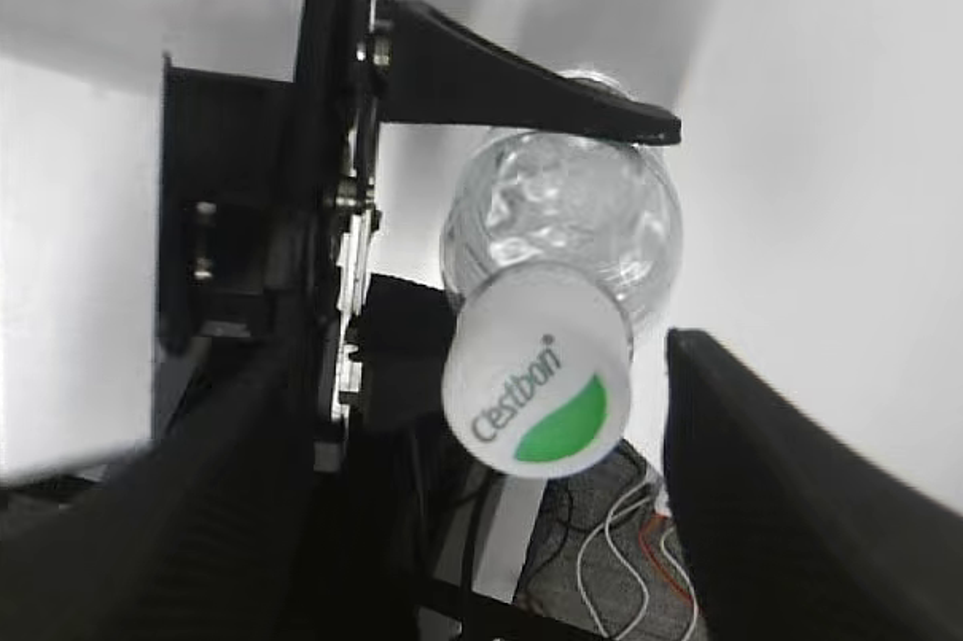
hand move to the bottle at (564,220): right: 2 cm, up: 0 cm and forward: 6 cm
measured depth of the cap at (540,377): 12 cm
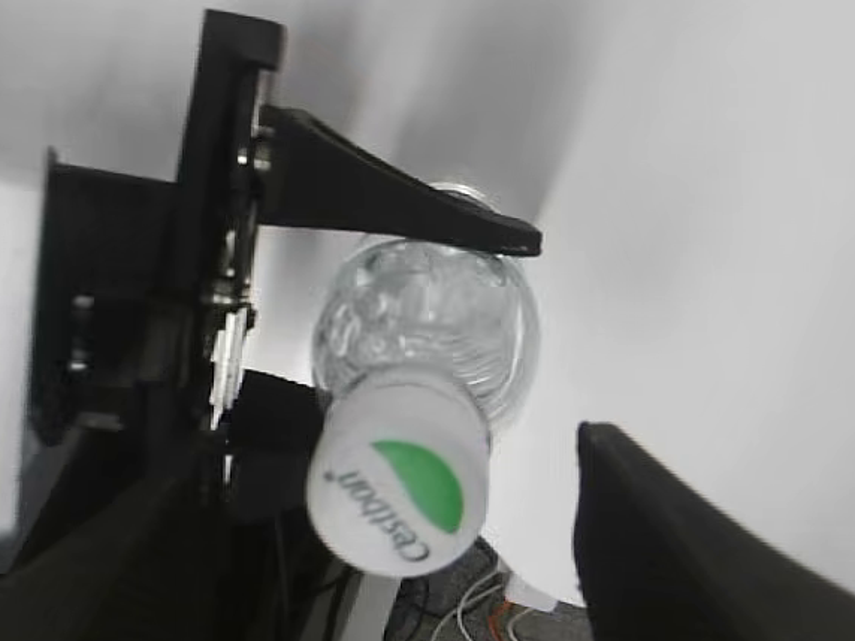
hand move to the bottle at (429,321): right: 1 cm, up: 0 cm and forward: 6 cm
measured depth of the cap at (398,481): 12 cm
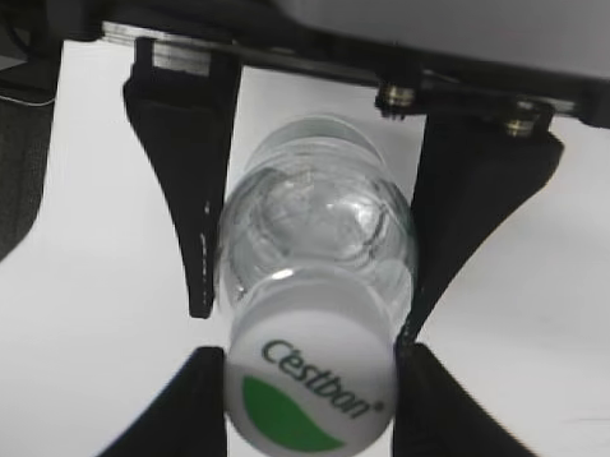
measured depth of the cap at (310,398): 10 cm
